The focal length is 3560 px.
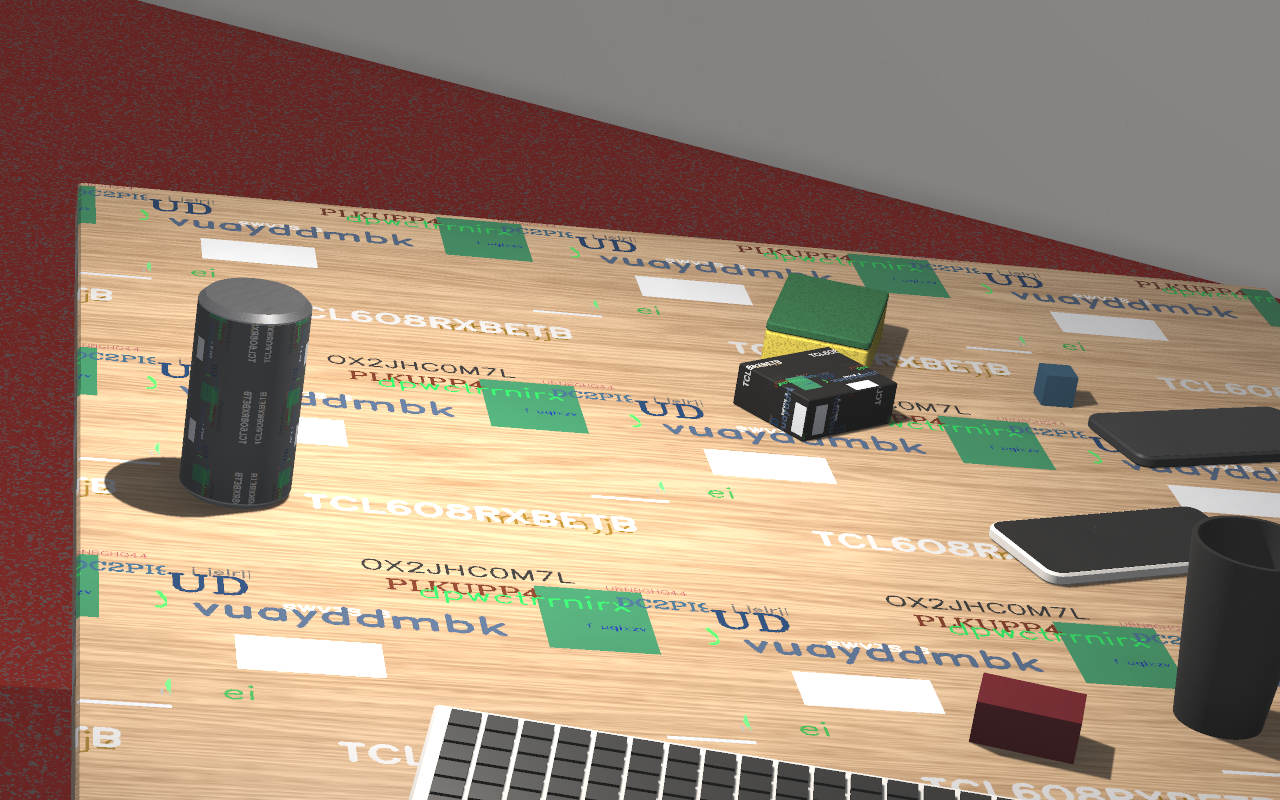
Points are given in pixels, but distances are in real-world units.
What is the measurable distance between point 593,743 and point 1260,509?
25.23 inches

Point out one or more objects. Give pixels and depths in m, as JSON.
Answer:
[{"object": "block", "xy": [1028, 718], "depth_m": 1.914}]

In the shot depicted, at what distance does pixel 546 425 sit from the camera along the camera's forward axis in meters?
2.254

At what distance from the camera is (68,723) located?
11.702ft

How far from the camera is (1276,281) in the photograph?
17.550 ft

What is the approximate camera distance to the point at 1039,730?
1915 mm

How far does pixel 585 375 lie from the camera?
2.344 m

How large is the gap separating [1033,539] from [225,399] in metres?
0.505

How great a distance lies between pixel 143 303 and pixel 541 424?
293mm

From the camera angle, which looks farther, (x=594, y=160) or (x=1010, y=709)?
(x=594, y=160)

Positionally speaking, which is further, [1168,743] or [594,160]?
[594,160]

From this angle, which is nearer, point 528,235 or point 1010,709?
point 1010,709

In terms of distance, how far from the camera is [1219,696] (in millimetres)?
1963

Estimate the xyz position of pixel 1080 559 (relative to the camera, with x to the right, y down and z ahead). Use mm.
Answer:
(267, 97, 2158)

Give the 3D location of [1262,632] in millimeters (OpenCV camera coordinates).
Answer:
(340, 127, 1943)

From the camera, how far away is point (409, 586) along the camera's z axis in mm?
2005

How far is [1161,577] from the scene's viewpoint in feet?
7.124

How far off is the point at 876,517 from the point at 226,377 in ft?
1.388
